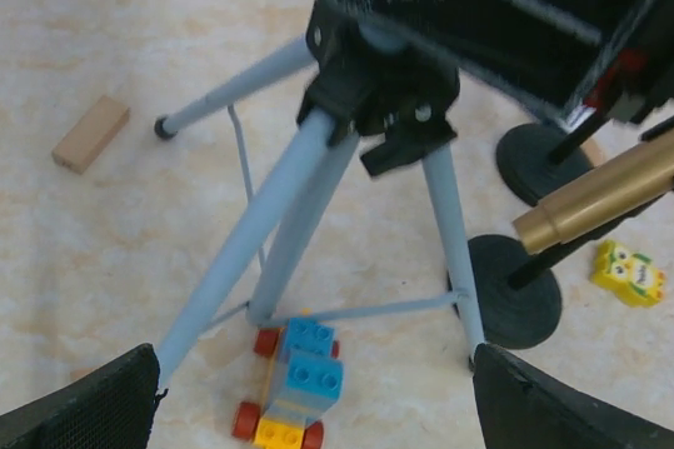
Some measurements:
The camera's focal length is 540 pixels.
**Which side of the yellow owl block at (625, 274), right or left in the camera view, faces away from the pale wooden block at (103, 121)?**
Right

**In which direction, leftward or rightward from the camera, would a sideways sweep of the yellow owl block at (625, 274) bring it into contact with the pale wooden block at (103, 121)?**
Leftward

